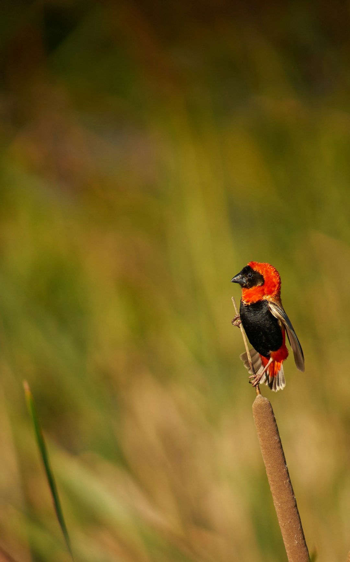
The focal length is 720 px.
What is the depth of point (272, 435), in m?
0.498
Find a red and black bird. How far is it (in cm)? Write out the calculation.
Position in the image: (265, 324)
Endpoints: (254, 261), (278, 389)
Apparent size = √((278 − 254)² + (389 − 261)²) = 130 px
Real size ≈ 11.2 cm
Distance from the camera = focal length × real size / apparent size = 720 × 11.2 / 130 = 62.0 cm
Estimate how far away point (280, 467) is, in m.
0.503
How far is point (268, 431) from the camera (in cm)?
49.8
